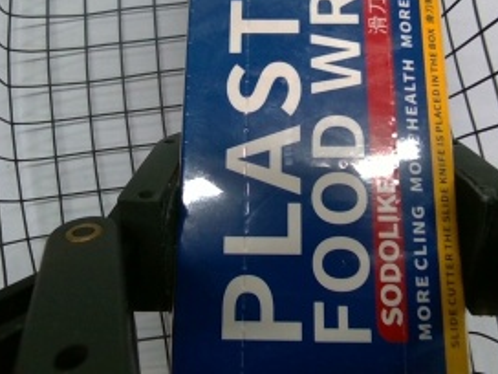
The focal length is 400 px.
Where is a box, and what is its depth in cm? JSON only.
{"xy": [321, 285], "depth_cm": 7.3}
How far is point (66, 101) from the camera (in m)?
0.157
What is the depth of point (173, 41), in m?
0.160
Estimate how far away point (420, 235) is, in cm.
7.5
